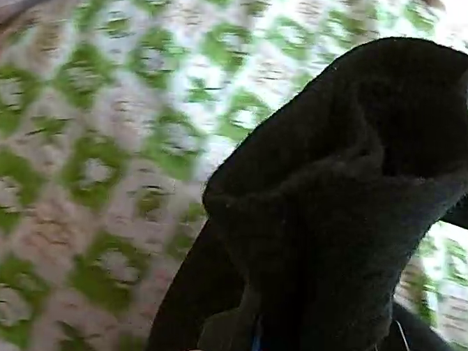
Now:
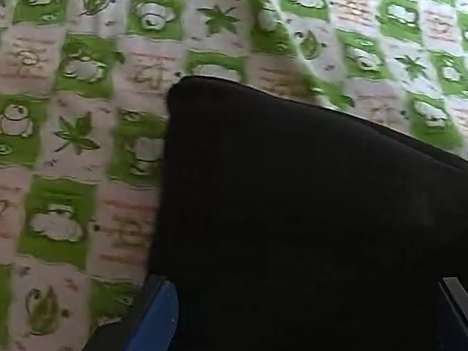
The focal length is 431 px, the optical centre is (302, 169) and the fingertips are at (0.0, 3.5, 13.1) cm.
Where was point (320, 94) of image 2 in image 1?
[429, 291]
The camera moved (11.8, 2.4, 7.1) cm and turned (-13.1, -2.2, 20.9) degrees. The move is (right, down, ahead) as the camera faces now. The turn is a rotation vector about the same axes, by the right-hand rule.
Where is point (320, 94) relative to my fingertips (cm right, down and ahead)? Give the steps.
In image 1: (429, 291)
Lens distortion: too large to triangulate
Estimated depth ≈ 26.0 cm
Right of the camera = (x - centre x) × depth / focal length = (320 - 302) × 26.0 / 431 = 1.1 cm
Down from the camera = (y - centre y) × depth / focal length = (94 - 169) × 26.0 / 431 = -4.5 cm
Offset = (right, down, depth) - fingertips = (1.1, -4.5, 26.0) - (0.0, 3.5, 13.1) = (1.1, -8.0, 12.9) cm
Is that point where the fingertips would close? no
